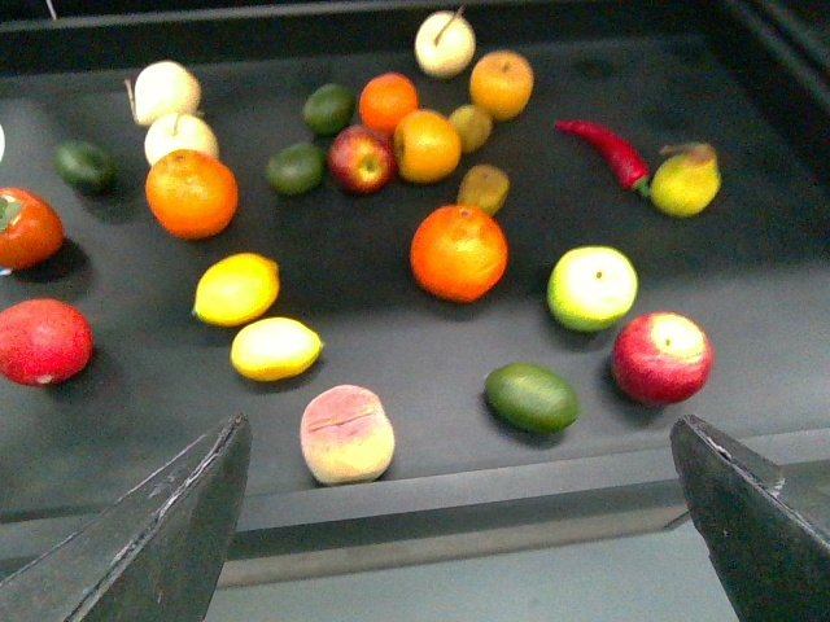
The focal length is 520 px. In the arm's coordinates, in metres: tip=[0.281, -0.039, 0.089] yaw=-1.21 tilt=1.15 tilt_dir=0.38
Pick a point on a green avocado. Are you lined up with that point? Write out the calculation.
Green avocado: at (532, 398)
Spot straight below the gripper: (442, 616)
Error right in the image ≈ 0.074 m
Error up in the image ≈ 0.151 m
Image right, in the arm's axes = (cos(yaw), sin(yaw)) = (cos(-1.21), sin(-1.21)) = (0.353, -0.936)
Image up, in the arm's axes = (-sin(yaw), cos(yaw)) = (0.936, 0.353)
Move = error right * image right + error up * image up = 0.074 * (0.353, -0.936) + 0.151 * (0.936, 0.353) = (0.167, -0.016) m
Goal = tip + move = (0.281, -0.039) + (0.167, -0.016) = (0.448, -0.055) m
Length of the move = sqrt(0.167^2 + (-0.016)^2) = 0.168 m
Lined up (within 0.02 m)? 0.168 >= 0.02, so no
